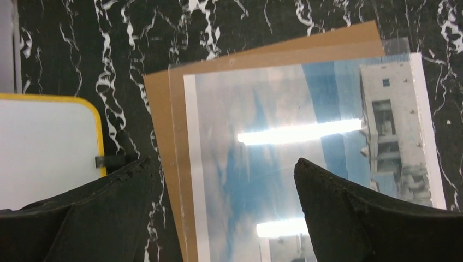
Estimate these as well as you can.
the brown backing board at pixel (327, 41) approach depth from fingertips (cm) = 19.8
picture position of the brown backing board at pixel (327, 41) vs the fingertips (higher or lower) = higher
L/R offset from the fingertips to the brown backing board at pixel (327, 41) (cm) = 13.0 right
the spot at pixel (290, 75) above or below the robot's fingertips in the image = above
